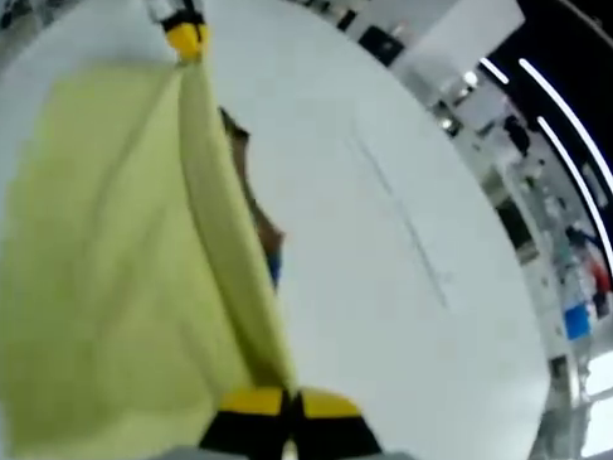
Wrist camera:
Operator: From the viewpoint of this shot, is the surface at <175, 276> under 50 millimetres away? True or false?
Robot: false
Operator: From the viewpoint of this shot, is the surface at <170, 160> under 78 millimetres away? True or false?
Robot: false
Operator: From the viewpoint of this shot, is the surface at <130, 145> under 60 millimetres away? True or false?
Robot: false
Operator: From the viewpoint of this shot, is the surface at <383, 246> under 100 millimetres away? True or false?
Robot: false
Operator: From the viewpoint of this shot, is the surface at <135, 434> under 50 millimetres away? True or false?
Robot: false
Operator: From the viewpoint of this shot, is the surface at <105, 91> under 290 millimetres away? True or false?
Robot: true
